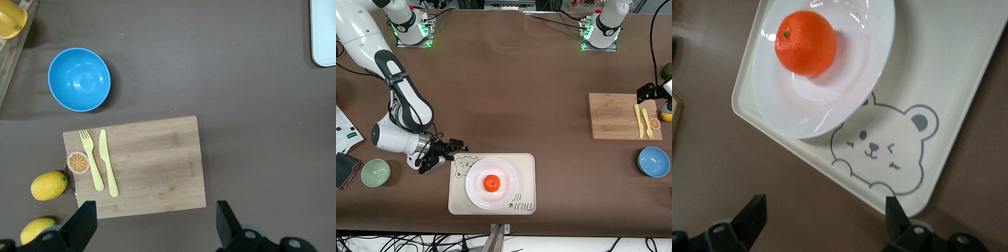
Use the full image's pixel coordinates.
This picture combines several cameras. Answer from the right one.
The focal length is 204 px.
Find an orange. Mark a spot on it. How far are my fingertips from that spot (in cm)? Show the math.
Where the fingertips would meet: at (828, 200), depth ≈ 16.4 cm
Orange: at (806, 43), depth ≈ 21.9 cm
Forward = object depth - fingertip depth = 21.9 - 16.4 = 5.5 cm
Right of the fingertips ≈ -2.7 cm
Down from the fingertips ≈ -15.0 cm
Distance = sqrt(forward^2 + right^2 + down^2) = sqrt(5.5^2 + (-2.7)^2 + (-15.0)^2) = 16.2 cm
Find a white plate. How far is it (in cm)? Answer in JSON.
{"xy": [829, 104], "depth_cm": 24.9}
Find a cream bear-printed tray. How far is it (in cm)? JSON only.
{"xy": [955, 94], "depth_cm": 17.4}
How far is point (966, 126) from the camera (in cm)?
17.0
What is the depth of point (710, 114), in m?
0.454
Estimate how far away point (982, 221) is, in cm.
15.7
